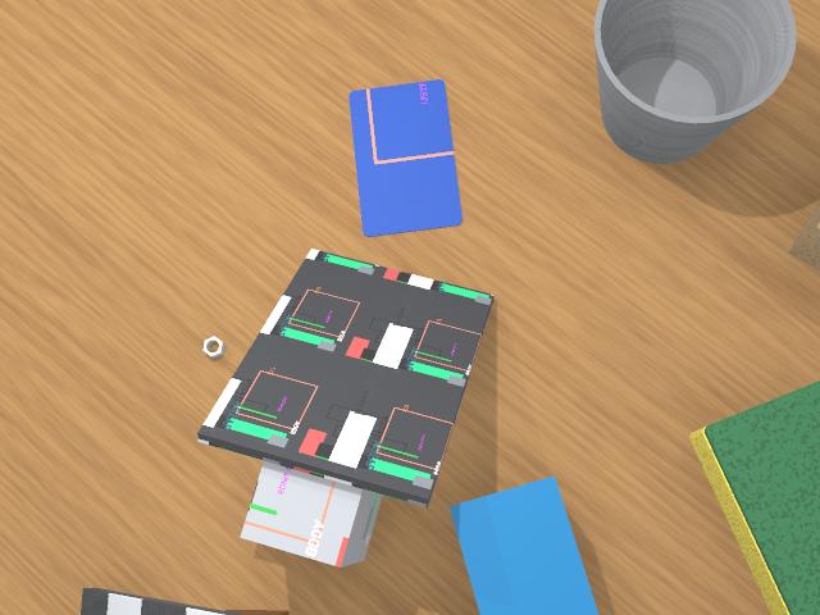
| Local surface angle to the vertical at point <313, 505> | 90 deg |
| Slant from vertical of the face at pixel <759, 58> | 10 deg |
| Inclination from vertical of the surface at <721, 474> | 2 deg |
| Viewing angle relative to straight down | 14 deg |
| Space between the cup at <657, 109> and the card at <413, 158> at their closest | 3.2 inches |
